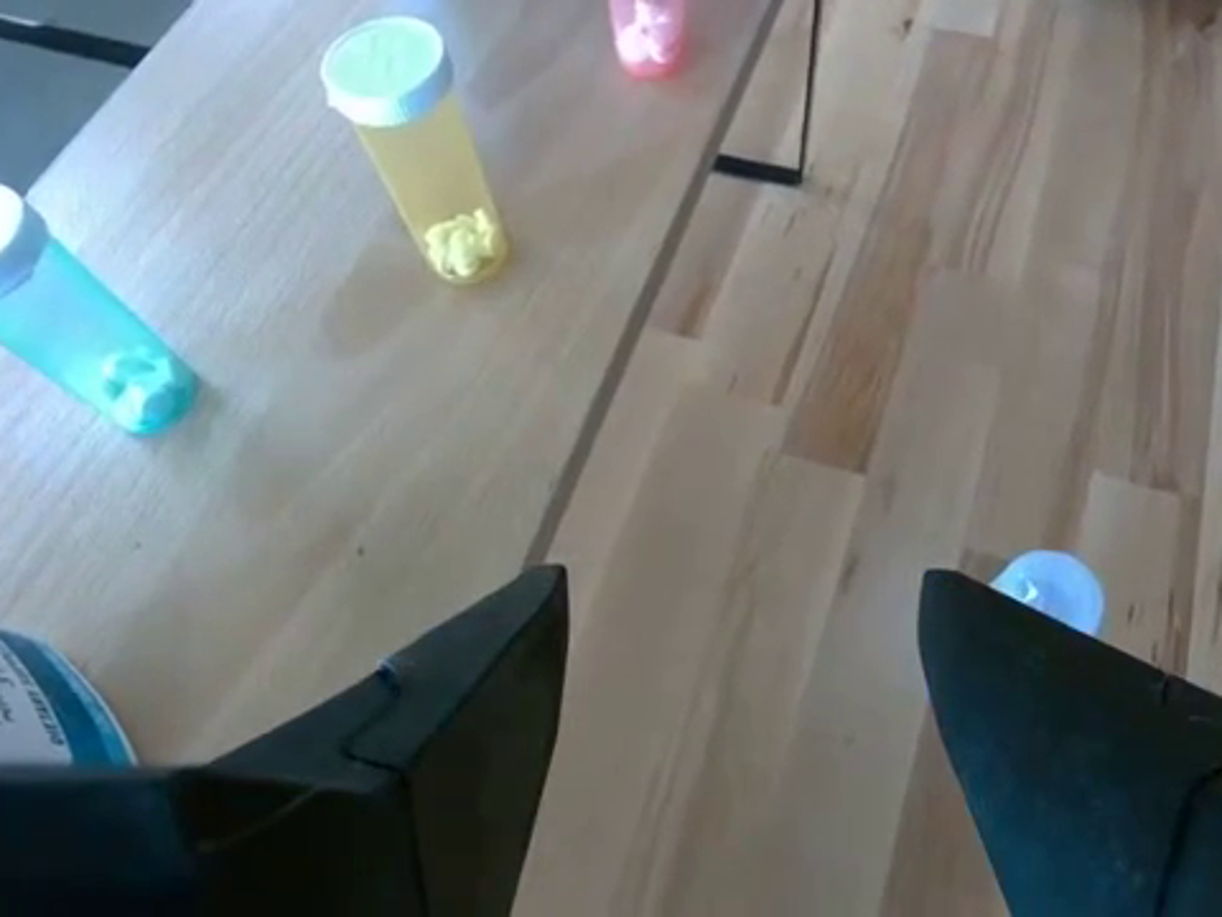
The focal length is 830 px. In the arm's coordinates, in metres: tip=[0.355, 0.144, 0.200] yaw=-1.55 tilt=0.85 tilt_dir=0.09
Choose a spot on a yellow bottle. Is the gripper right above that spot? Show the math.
Yellow bottle: pixel (388, 67)
Where the gripper would land: (766, 800)
Gap right in the picture ≈ -0.072 m
Gap up in the picture ≈ 0.119 m
Picture right, in the arm's axes = (cos(yaw), sin(yaw)) = (cos(-1.55), sin(-1.55)) = (0.021, -1.000)
Picture up, in the arm's axes = (-sin(yaw), cos(yaw)) = (1.000, 0.021)
Move = gap right × picture right + gap up × picture up = -0.072 × (0.021, -1.000) + 0.119 × (1.000, 0.021) = (0.117, 0.074) m
Goal = tip + move = (0.355, 0.144) + (0.117, 0.074) = (0.472, 0.218) m
Distance to move = √(0.117² + 0.074²) = 0.138 m
Lined up (within 0.02 m)? 0.138 ≥ 0.02, so no
